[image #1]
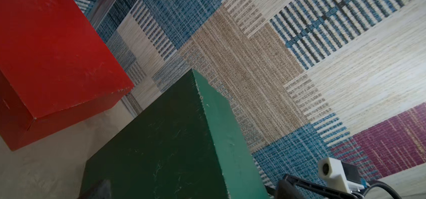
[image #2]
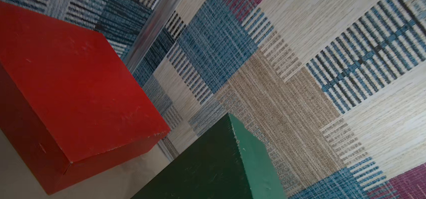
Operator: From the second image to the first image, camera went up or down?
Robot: down
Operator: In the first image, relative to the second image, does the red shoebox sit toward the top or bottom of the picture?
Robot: top
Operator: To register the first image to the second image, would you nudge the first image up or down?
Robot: down
